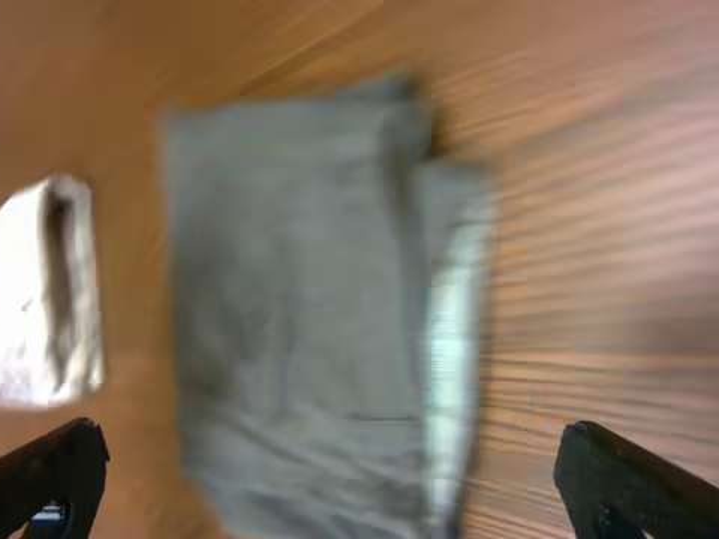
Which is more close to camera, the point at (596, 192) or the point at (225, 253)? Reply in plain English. I'd say the point at (596, 192).
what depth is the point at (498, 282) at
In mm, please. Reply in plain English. 263 mm, roughly.
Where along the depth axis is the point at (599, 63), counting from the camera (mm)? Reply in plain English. That's 227 mm.
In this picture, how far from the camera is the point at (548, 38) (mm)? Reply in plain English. 239 mm from the camera.
